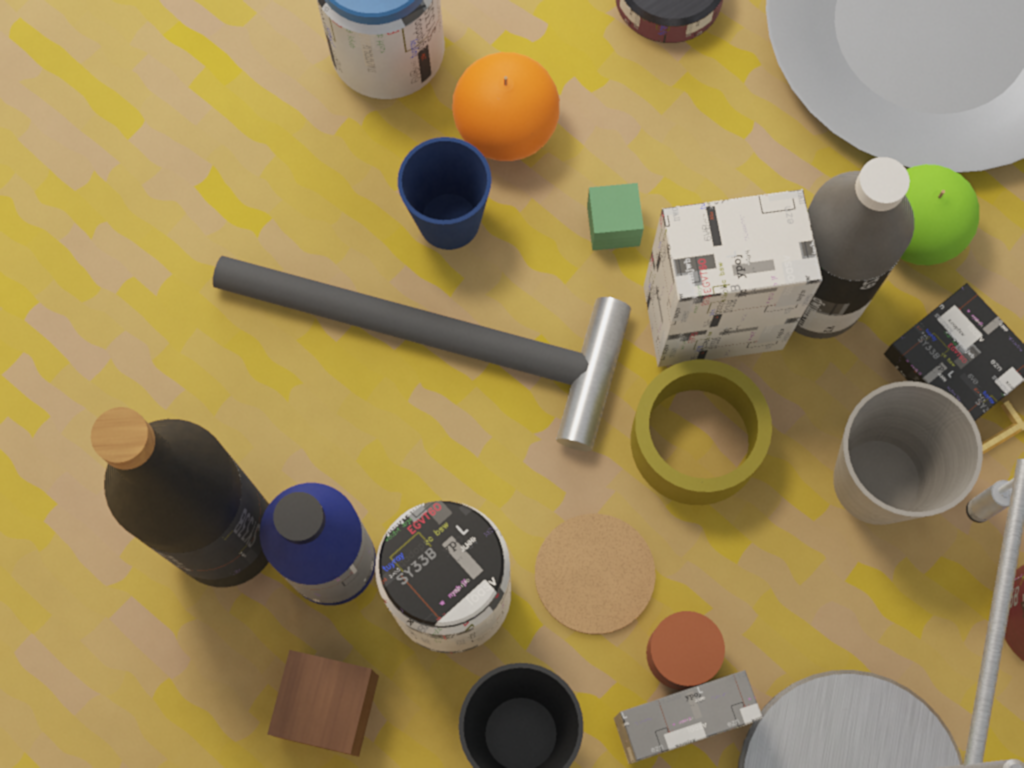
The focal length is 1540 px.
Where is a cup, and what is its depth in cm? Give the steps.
Position in the image: (521, 719)
Edges: (460, 715), (582, 715)
Apparent size = 582 − 460 = 122 px
True size ≈ 7.7 cm
Distance = focal length × true size / apparent size = 1540 × 7.7 / 122 = 97.2 cm
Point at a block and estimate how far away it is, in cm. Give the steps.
Position in the image: (615, 216)
Edges: (612, 185), (618, 247)
Apparent size = √((618 − 612)² + (247 − 185)²) = 62 px
True size ≈ 4.7 cm
Distance = focal length × true size / apparent size = 1540 × 4.7 / 62 = 116.7 cm
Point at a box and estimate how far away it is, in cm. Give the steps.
Position in the image: (687, 717)
Edges: (621, 739), (753, 695)
Apparent size = √((753 − 621)² + (739 − 695)²) = 139 px
True size ≈ 9.0 cm
Distance = focal length × true size / apparent size = 1540 × 9.0 / 139 = 99.7 cm
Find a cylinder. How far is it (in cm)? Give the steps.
Position in the image: (685, 650)
Edges: (657, 678), (713, 622)
Apparent size = √((713 − 657)² + (678 − 622)²) = 79 px
True size ≈ 5.4 cm
Distance = focal length × true size / apparent size = 1540 × 5.4 / 79 = 105.3 cm
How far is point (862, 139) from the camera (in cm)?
115.5
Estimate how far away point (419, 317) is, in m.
1.113
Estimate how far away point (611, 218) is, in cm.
112.1
